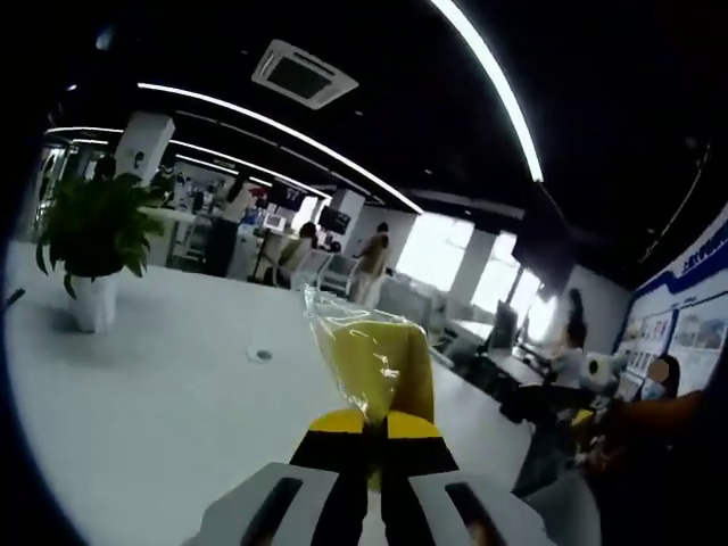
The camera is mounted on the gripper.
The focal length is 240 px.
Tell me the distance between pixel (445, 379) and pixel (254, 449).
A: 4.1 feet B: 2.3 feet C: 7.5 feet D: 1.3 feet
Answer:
B: 2.3 feet
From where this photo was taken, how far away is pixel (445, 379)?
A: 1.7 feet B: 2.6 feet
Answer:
B: 2.6 feet
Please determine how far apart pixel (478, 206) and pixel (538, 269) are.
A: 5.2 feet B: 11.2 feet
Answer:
B: 11.2 feet
